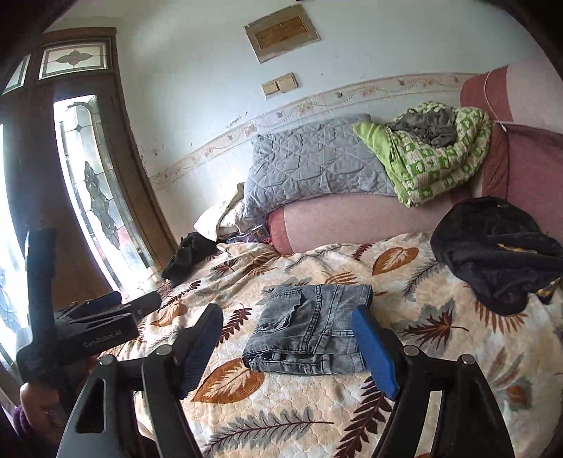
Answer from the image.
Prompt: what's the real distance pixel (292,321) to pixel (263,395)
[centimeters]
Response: It comes to 15.3 cm.

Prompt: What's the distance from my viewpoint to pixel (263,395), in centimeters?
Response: Somewhere near 31.6 cm.

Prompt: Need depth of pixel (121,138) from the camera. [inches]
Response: Its depth is about 39.9 in.

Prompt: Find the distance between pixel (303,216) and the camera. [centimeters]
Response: That's 79.6 cm.

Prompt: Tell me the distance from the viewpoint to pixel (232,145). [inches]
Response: Its depth is about 41.1 in.

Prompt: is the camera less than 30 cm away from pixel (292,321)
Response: no

